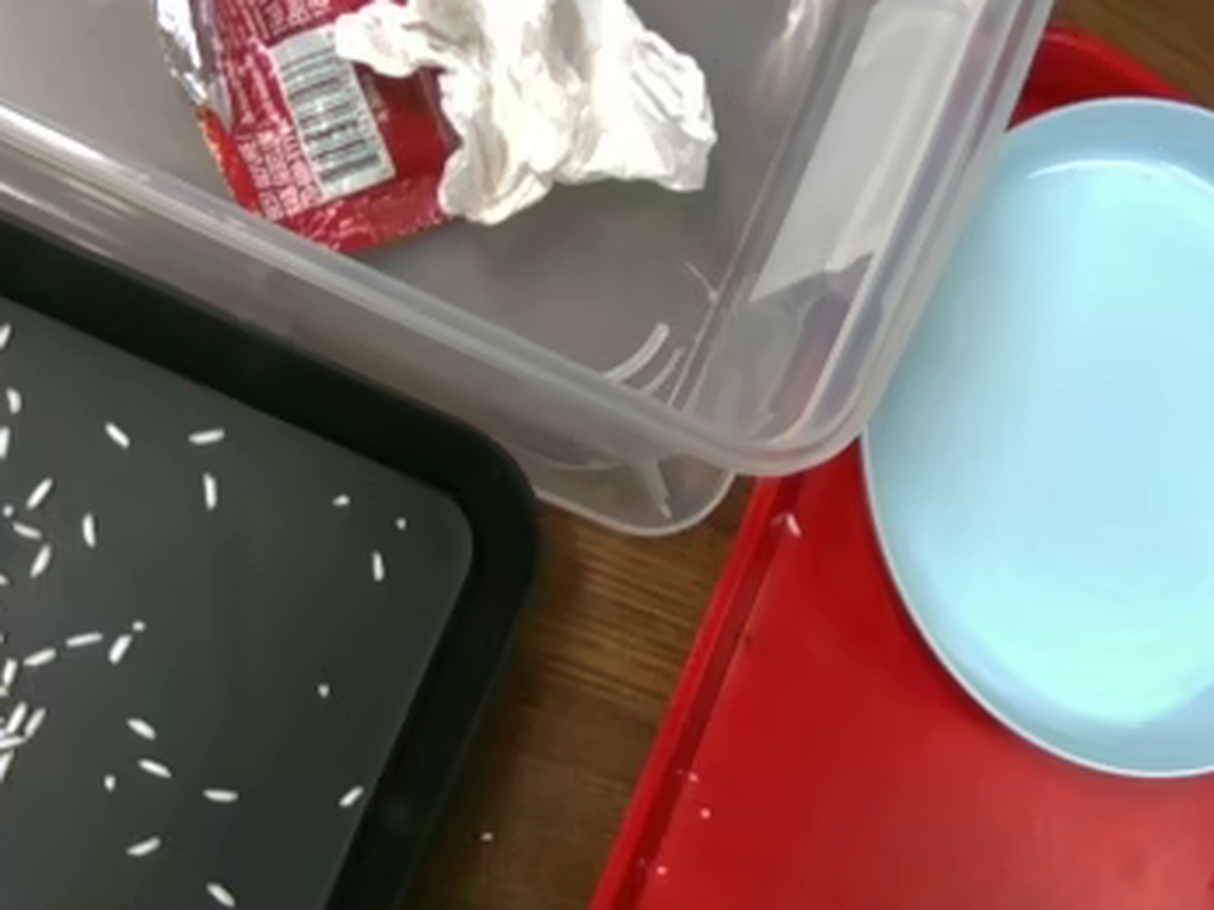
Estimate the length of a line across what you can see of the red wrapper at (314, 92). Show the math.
True size ≈ 4.2 cm
Edges: (229, 92), (435, 92)
Size in pixels = 435 - 229 = 206 px
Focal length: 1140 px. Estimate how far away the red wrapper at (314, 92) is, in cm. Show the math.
Depth = focal length × true size / size in pixels = 1140 × 4.2 / 206 = 23.2 cm
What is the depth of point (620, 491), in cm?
27.6
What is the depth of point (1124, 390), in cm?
32.5
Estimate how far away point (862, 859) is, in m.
0.300
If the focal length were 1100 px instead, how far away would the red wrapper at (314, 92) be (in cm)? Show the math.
Depth = focal length × true size / size in pixels = 1100 × 4.2 / 206 = 22.4 cm
